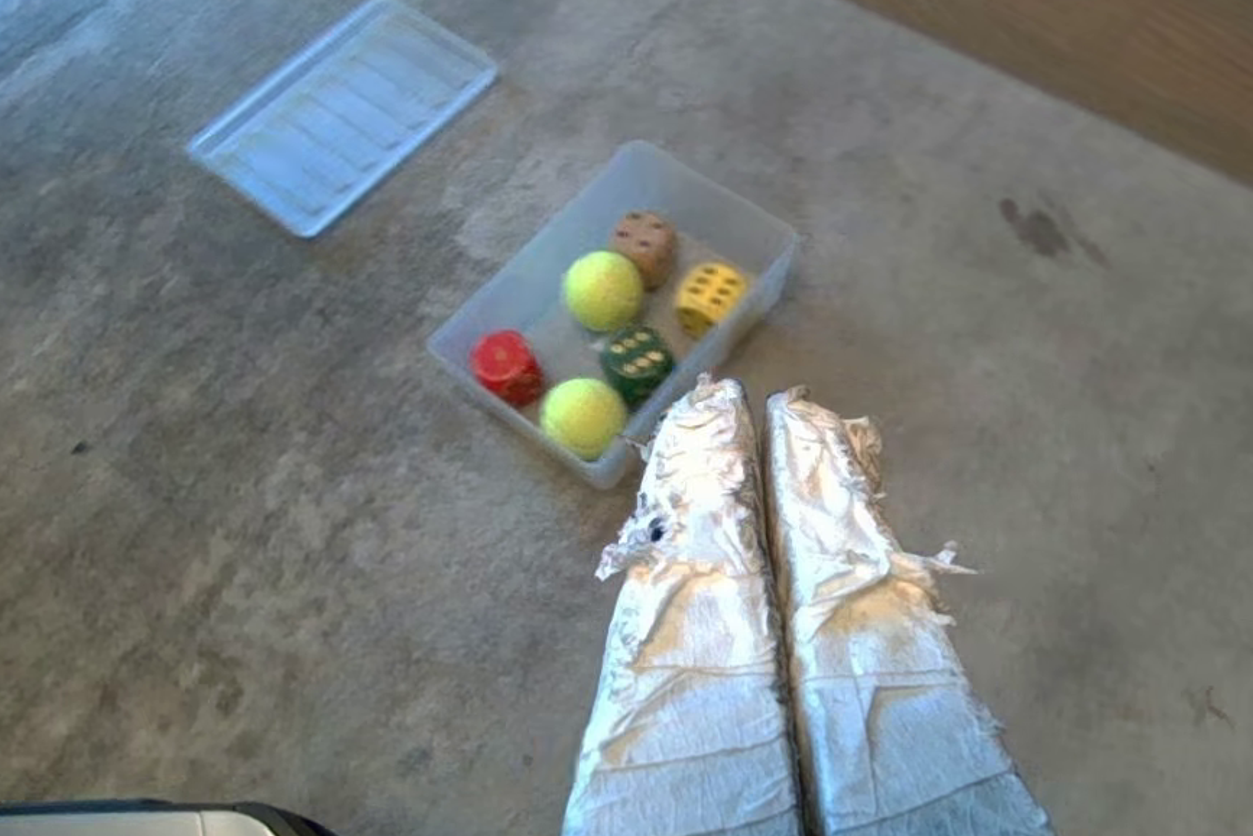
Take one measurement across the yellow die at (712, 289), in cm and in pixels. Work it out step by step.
Real size ≈ 6.2 cm
Edge pixels: (680, 322), (733, 269)
Apparent size = √((733 − 680)² + (322 − 269)²) = 75 px
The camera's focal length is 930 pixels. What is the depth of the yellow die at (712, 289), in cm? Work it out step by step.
Depth = focal length × real size ÷ apparent size = 930 × 6.2 ÷ 75 = 76.9 cm
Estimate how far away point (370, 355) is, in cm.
81.6
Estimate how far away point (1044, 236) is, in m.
0.830
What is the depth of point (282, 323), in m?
0.834
